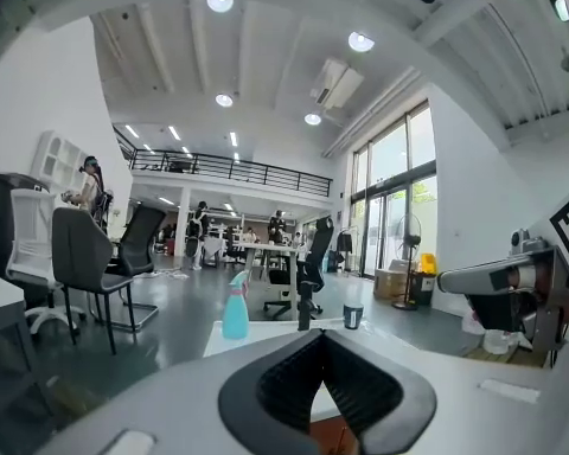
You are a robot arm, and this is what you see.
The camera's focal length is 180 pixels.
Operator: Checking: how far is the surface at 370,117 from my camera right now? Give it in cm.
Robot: Looks like 433.8 centimeters.
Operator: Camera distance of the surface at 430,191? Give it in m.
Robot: It's roughly 2.774 meters from the lens.
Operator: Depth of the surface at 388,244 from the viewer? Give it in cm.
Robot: About 383.2 centimeters from the camera.
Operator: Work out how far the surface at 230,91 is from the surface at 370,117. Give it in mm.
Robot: Best guess: 4540 millimeters.
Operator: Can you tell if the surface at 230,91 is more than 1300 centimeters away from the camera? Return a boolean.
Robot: False
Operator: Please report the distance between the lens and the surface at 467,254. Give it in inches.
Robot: I'd say 66.3 inches.
